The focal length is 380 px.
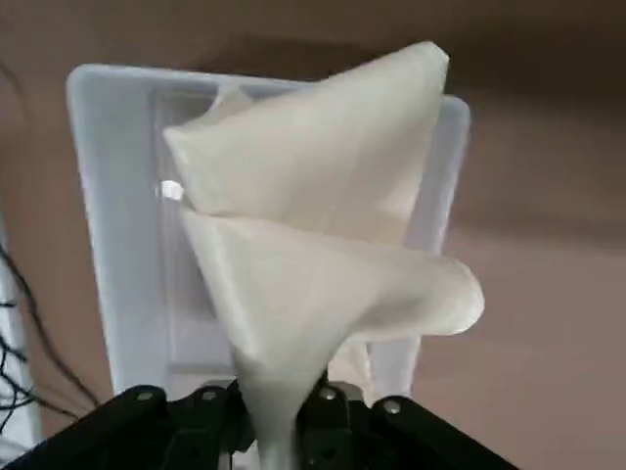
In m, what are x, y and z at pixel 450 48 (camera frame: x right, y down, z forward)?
(0.110, -0.156, 0.306)

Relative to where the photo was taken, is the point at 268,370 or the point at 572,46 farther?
the point at 572,46

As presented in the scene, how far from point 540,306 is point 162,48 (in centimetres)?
43.6

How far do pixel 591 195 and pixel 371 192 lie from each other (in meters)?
0.31

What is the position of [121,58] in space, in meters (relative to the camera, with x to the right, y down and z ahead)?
(-0.156, -0.147, 0.304)

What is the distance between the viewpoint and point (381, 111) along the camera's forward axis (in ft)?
0.45

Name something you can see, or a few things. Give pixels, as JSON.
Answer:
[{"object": "clear plastic box", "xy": [98, 197]}, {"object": "cream-colored tablecloth", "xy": [314, 225]}]

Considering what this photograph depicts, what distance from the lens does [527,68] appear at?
0.31m

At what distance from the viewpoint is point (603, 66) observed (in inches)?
12.29

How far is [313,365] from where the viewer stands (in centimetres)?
11.3

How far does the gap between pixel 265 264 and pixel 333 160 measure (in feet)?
0.14

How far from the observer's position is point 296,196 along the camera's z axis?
0.409 feet

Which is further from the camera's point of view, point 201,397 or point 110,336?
point 110,336

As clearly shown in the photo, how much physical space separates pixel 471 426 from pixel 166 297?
0.39 m

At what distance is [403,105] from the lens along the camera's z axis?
14.3cm

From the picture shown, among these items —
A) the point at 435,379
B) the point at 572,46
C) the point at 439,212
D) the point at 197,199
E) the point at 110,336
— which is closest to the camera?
the point at 197,199

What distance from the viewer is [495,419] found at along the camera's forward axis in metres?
0.46

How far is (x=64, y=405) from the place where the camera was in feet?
1.43
